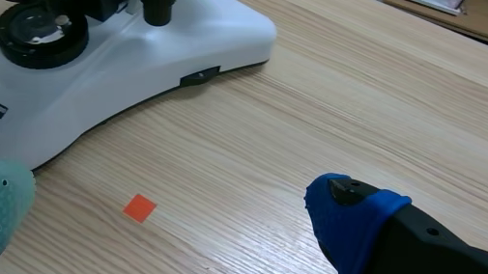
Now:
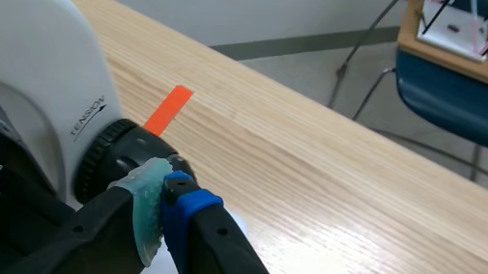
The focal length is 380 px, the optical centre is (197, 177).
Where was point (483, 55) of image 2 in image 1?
[457, 9]
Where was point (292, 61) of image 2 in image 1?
hidden
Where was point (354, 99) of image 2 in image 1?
hidden
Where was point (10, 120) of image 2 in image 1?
out of view
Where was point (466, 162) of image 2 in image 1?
hidden
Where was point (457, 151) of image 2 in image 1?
hidden
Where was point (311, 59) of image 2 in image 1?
hidden
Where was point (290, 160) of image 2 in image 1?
[302, 11]
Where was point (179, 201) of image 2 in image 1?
on the gripper
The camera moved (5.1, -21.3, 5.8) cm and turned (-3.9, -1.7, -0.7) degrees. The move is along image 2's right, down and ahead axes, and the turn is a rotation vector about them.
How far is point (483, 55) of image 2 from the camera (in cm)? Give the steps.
In image 1: (457, 9)
Lens distortion: too large to triangulate
Estimated depth ≈ 86.9 cm
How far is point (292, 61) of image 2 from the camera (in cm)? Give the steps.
In image 1: hidden, so can't triangulate
Estimated depth ≈ 147.8 cm
